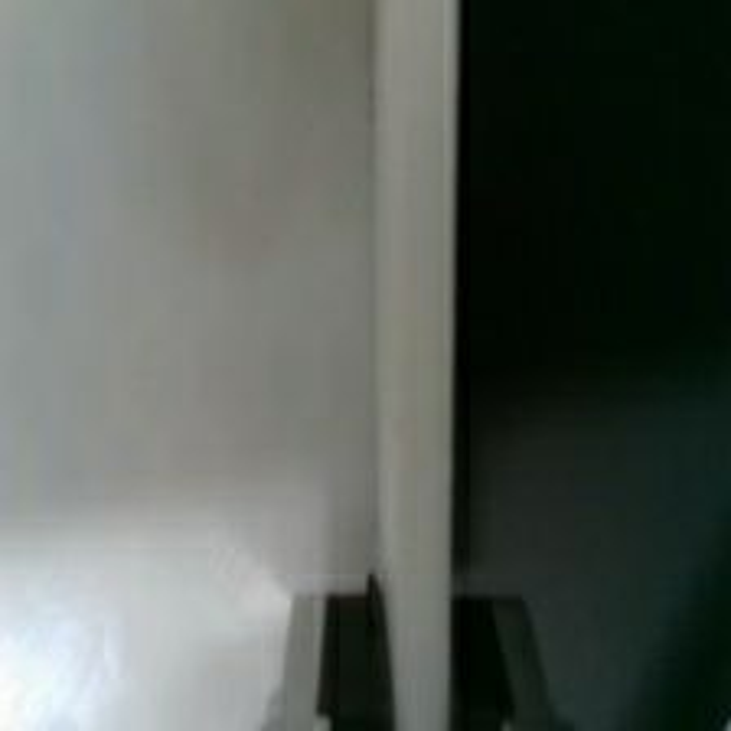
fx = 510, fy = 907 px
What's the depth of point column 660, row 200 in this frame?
The camera is 93 millimeters from point column 660, row 200.
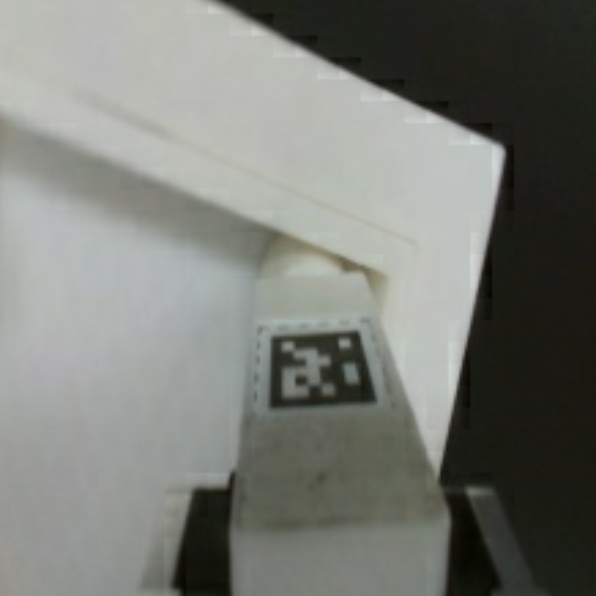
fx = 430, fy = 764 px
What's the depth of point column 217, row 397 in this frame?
The camera is 158 millimeters from point column 217, row 397.
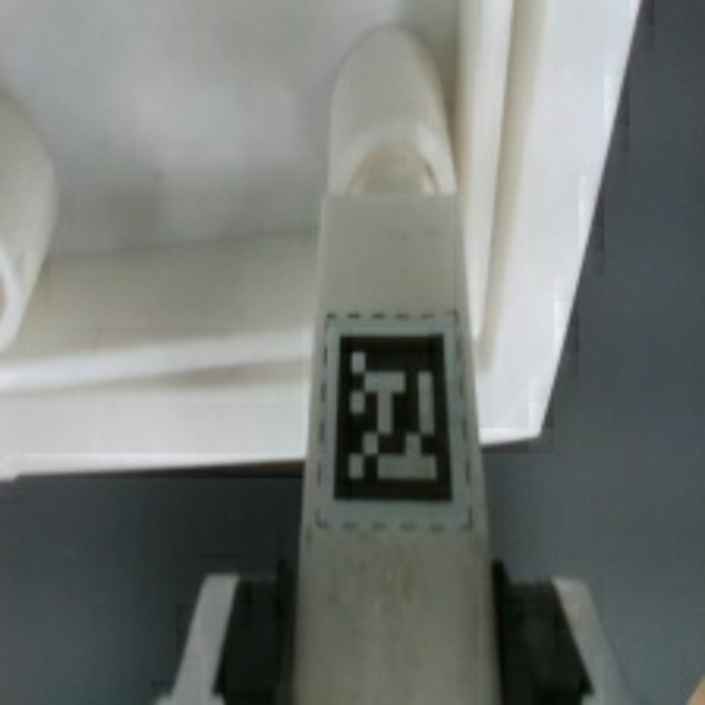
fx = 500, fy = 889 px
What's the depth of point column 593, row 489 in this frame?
The camera is 232 millimeters from point column 593, row 489.
